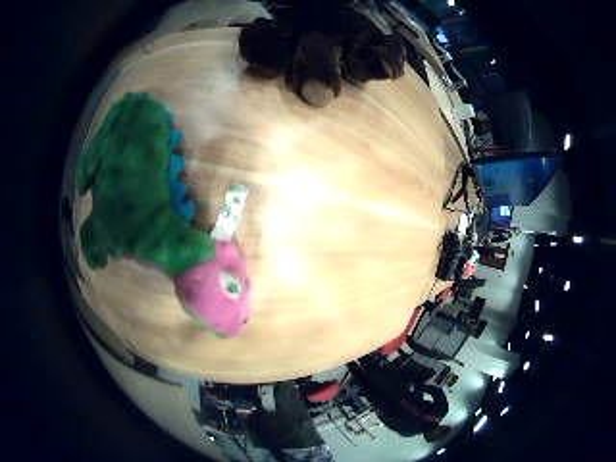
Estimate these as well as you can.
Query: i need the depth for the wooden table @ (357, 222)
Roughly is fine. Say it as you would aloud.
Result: Eighteen centimetres
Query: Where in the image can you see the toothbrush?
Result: No toothbrush in this image
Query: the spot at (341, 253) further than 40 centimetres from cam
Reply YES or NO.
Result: NO
